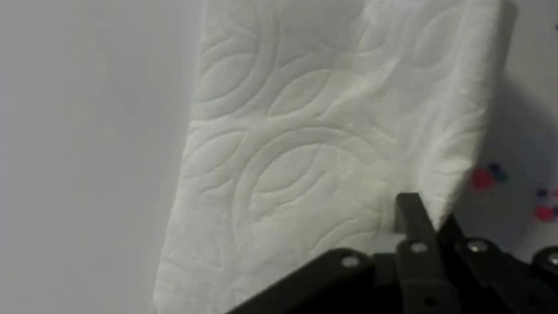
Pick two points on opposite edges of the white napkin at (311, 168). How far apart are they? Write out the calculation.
Physical span: about 8.9 cm
Endpoints: (185, 147), (457, 194)
Span in the image = sqrt((457 - 185)^2 + (194 - 147)^2) = 276 px
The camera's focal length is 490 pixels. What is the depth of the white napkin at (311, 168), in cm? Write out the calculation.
Distance = focal length * physical span / span in the image = 490 * 8.9 / 276 = 15.8 cm
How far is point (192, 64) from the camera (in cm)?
17.5
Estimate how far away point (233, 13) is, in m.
0.16
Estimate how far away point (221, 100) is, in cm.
16.2
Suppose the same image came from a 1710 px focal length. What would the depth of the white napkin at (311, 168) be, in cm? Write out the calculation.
Distance = focal length * physical span / span in the image = 1710 * 8.9 / 276 = 55.1 cm
